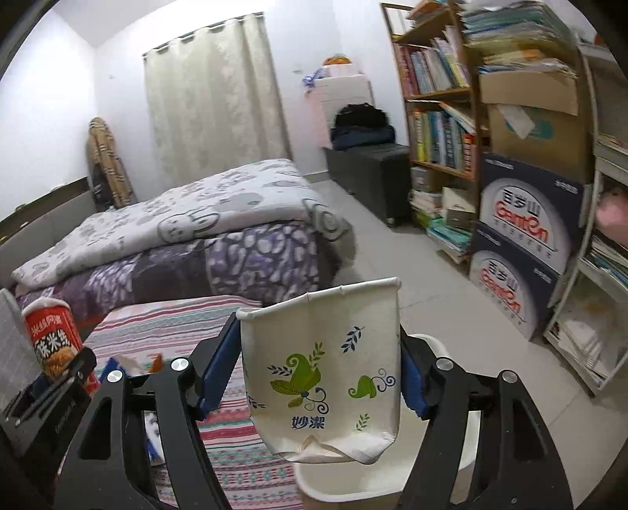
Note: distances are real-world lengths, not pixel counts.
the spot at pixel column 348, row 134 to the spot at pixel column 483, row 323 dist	156 cm.
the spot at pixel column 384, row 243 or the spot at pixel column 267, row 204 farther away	The spot at pixel column 384, row 243.
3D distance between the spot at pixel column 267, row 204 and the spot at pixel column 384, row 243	72 cm.
